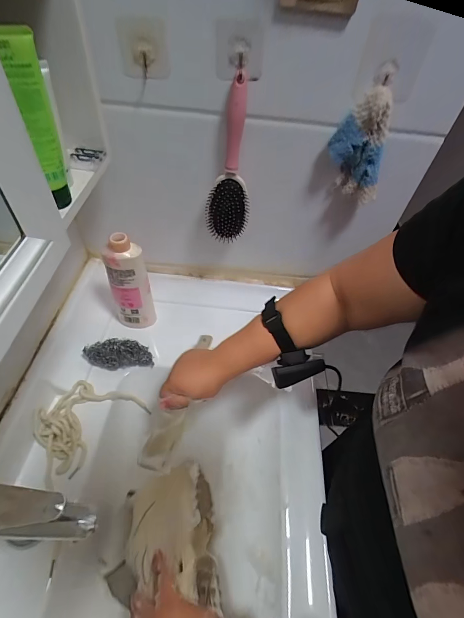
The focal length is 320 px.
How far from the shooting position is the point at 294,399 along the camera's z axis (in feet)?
1.808

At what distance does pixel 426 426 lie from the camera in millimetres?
237

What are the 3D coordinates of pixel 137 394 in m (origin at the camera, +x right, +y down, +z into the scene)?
(-0.170, 0.154, 0.575)

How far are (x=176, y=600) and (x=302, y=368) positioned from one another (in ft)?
0.985

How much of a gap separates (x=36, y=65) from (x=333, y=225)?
1.512 feet

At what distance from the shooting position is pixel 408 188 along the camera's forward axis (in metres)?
0.513

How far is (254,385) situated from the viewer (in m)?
0.590

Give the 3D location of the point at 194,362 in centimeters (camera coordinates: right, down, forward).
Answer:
(-5.4, 7.7, 46.2)

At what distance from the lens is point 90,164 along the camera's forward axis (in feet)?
1.343

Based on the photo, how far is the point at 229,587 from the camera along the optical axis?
0.458 metres

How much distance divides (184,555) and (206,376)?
0.238 metres

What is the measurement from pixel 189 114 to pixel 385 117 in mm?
257

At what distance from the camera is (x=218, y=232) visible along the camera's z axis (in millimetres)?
541

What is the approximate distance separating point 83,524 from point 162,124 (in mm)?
494

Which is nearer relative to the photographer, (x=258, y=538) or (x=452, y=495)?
(x=452, y=495)

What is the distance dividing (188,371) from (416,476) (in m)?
0.298

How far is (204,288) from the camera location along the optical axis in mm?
674

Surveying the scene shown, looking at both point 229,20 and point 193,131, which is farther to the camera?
point 193,131

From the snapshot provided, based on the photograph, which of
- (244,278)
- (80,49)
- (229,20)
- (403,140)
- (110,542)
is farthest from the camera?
(244,278)

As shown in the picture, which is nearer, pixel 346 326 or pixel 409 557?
pixel 409 557

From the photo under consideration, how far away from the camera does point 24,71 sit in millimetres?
264

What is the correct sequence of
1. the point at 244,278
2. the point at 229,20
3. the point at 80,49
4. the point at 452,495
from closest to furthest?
the point at 452,495 → the point at 229,20 → the point at 80,49 → the point at 244,278

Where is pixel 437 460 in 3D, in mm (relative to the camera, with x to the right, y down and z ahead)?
(144, 106, 224)
